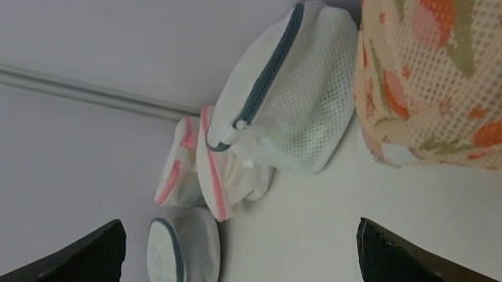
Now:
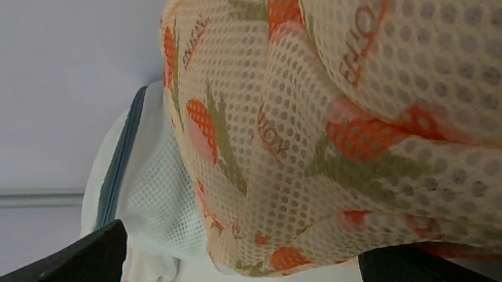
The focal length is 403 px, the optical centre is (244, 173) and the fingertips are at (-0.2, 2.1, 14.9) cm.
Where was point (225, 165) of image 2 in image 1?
[455, 48]
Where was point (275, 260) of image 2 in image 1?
[480, 135]
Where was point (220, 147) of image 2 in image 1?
[456, 31]
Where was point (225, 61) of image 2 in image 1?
out of view
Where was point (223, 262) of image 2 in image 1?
[405, 144]
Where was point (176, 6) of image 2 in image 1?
out of view
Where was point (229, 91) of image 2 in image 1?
out of view
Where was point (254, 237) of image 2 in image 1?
[470, 110]
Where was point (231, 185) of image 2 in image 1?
[454, 67]
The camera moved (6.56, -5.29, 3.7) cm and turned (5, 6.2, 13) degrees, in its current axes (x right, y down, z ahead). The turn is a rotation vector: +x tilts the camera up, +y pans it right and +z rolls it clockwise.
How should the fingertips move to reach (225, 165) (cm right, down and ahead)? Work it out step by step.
Match in image 1: (455, 48)
Lens distortion: small
With the camera's turn undone = (455, 48) rotated by (-5, -6.2, -13) degrees = (371, 54)
Disparity in x = 371 - 225 = 146 px
Pixels from centre = 371 - 244 = 127 px
Depth = (focal length × move right - pixels from centre × move ahead) / disparity = (403 × 6.56 - 127 × 3.7) / 146 = (2643.68 - 469.9) / 146 = 2173.78 / 146 = 14.9 cm
Right of the camera = (x - centre x) × depth / focal length = (225 - 244) × 14.9 / 403 = -0.7 cm
Down from the camera = (y - centre y) × depth / focal length = (165 - 173) × 14.9 / 403 = -0.3 cm
Offset = (right, down, depth) - fingertips = (-0.7, -0.3, 14.9) - (-0.2, 2.1, 14.9) = (-0.5, -2.4, 0.0) cm
If I closed now, would that point be between the fingertips? no
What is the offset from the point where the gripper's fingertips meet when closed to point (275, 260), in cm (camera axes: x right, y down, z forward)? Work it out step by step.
Match in image 1: (480, 135)
Lens distortion: small
With the camera's turn undone = (480, 135) rotated by (-5, -6.2, -13) degrees = (414, 127)
Disparity in x = 414 - 275 = 139 px
Pixels from centre = 414 - 244 = 170 px
Depth = (focal length × move right - pixels from centre × move ahead) / disparity = (403 × 6.56 - 170 × 3.7) / 139 = (2643.68 - 629) / 139 = 2014.68 / 139 = 14.5 cm
Right of the camera = (x - centre x) × depth / focal length = (275 - 244) × 14.5 / 403 = 1.1 cm
Down from the camera = (y - centre y) × depth / focal length = (260 - 173) × 14.5 / 403 = 3.1 cm
Offset = (right, down, depth) - fingertips = (1.1, 3.1, 14.5) - (-0.2, 2.1, 14.9) = (1.3, 1.0, -0.4) cm
If I closed now, would that point be between the fingertips? yes
